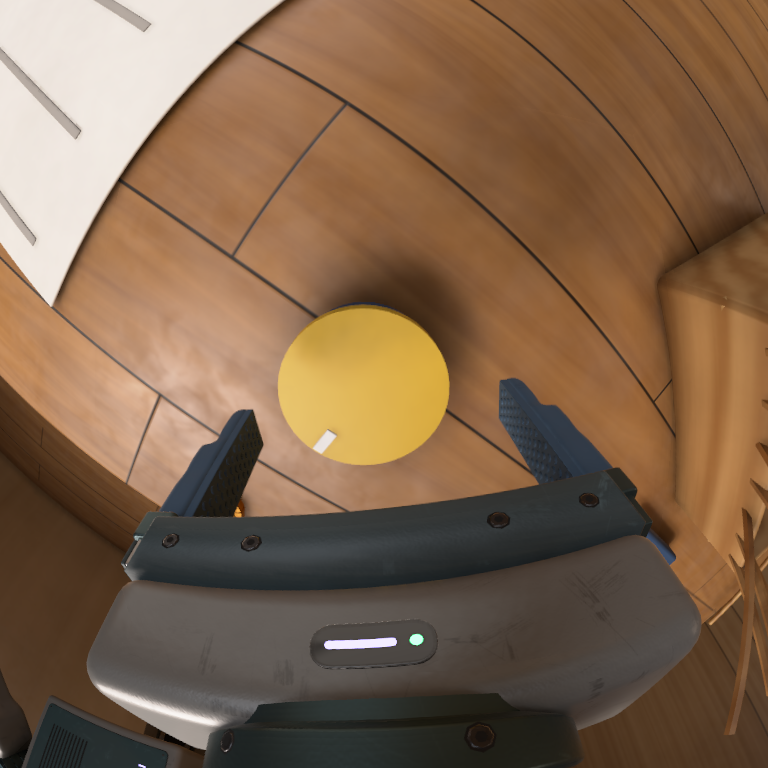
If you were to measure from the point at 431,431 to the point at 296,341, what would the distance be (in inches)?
3.74

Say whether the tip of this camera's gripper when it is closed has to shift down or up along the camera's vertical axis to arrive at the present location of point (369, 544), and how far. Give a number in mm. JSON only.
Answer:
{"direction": "down", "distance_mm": 17}

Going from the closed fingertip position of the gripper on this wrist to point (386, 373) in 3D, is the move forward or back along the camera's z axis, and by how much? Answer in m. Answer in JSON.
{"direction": "forward", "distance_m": 0.039}

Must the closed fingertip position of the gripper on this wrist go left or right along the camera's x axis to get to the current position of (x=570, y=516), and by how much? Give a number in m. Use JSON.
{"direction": "right", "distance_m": 0.040}

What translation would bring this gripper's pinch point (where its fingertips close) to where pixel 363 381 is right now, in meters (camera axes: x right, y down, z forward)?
(-0.008, -0.015, 0.041)

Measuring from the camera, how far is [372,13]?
5.79 inches

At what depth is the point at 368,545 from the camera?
6.6cm

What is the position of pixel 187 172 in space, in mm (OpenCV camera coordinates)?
(-125, -135, 184)

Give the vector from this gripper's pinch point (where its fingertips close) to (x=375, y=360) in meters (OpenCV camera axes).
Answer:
(-0.002, -0.026, 0.036)

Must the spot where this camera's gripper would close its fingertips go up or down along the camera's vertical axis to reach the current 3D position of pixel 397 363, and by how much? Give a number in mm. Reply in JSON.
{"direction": "up", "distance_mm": 25}

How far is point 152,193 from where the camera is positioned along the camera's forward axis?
0.187m

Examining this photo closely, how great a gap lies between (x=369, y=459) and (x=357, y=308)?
0.094 m

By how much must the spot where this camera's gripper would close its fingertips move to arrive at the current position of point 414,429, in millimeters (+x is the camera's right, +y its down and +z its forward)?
(21, 14, 54)

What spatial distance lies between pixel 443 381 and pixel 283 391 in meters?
0.091

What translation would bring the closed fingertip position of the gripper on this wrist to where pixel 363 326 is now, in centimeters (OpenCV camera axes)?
(-0.8, -4.4, 2.8)

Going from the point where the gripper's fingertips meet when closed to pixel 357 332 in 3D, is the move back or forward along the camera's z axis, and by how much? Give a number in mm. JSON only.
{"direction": "forward", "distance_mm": 29}

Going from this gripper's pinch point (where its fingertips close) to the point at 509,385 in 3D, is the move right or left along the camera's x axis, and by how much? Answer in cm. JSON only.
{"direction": "right", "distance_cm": 5.7}

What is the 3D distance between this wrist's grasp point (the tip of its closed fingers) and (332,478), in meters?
0.136

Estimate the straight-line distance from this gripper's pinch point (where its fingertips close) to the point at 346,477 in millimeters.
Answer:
133

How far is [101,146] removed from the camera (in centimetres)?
16.1
